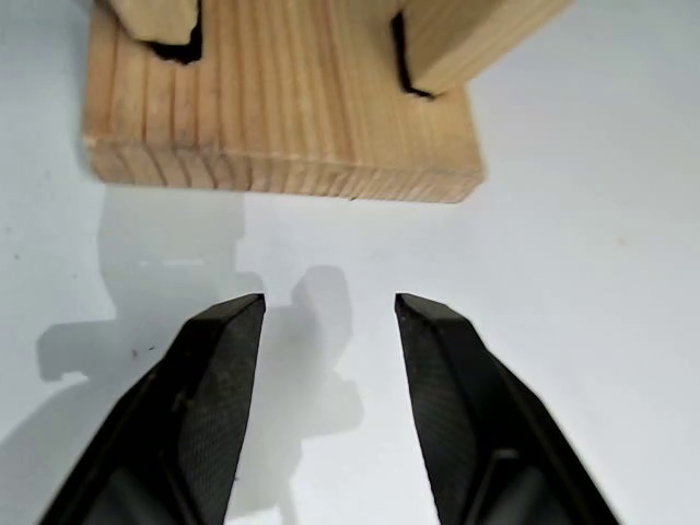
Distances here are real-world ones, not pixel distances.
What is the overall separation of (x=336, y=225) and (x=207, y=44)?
87mm

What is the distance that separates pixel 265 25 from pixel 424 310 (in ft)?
0.468

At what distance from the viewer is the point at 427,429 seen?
2.98 inches

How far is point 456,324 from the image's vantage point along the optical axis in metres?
0.074

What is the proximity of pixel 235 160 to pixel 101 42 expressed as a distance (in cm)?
6.0

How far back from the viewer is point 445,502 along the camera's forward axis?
0.068m

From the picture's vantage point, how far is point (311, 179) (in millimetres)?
143

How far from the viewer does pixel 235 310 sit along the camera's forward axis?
0.081 m

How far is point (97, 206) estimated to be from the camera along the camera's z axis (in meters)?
0.122

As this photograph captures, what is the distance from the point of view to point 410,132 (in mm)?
153

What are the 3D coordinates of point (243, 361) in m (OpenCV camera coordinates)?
(-0.025, 0.020, 0.083)

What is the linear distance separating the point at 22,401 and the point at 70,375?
1.4 cm

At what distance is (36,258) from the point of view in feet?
0.369

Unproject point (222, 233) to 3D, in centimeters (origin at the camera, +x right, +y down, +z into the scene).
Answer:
(-4.9, -1.9, 13.4)

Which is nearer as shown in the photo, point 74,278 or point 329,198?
point 74,278

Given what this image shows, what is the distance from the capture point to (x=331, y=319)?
139 millimetres

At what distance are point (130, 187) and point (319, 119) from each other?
79 mm

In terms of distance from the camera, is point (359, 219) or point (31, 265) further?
point (359, 219)

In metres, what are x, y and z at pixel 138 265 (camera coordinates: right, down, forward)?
(-0.075, -0.006, 0.122)

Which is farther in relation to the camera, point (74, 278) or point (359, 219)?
point (359, 219)

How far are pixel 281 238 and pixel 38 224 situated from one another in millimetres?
84
